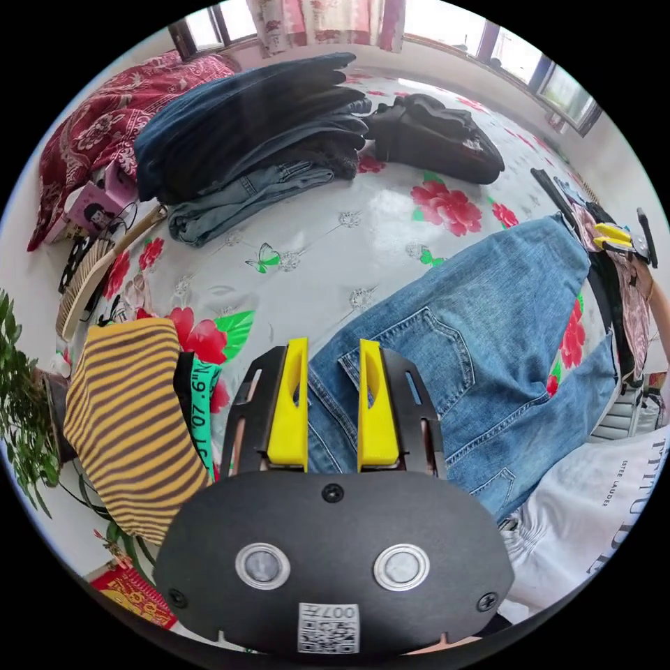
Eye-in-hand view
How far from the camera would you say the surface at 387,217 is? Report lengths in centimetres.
30.5 centimetres

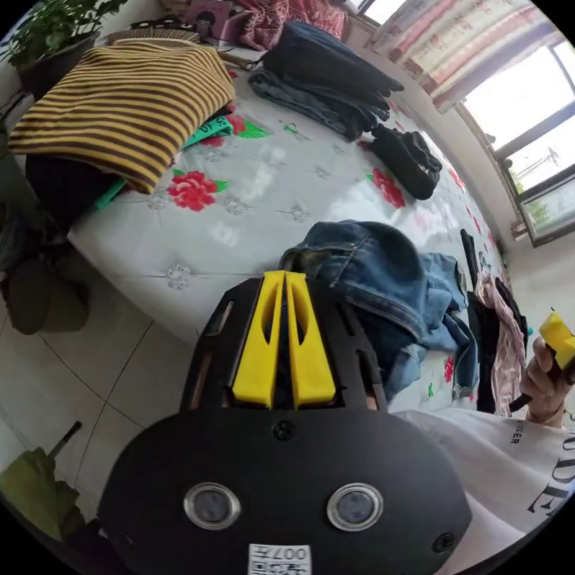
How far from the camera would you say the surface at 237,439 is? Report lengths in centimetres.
4.7 centimetres

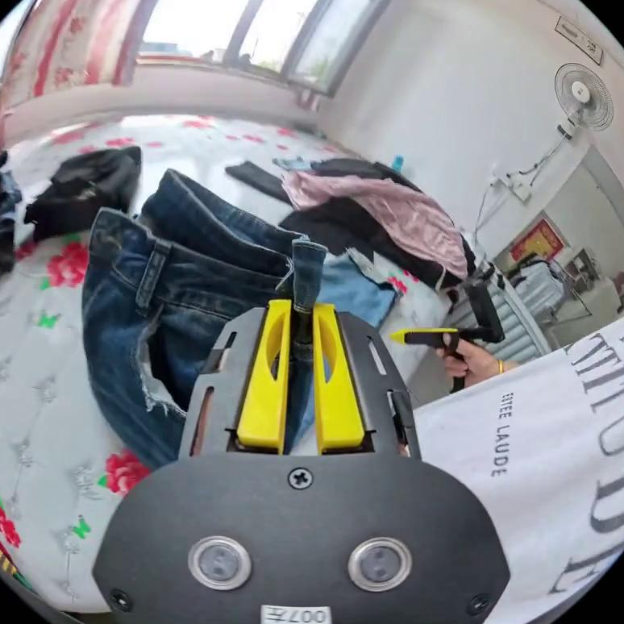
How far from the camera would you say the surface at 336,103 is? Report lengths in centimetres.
176.4 centimetres

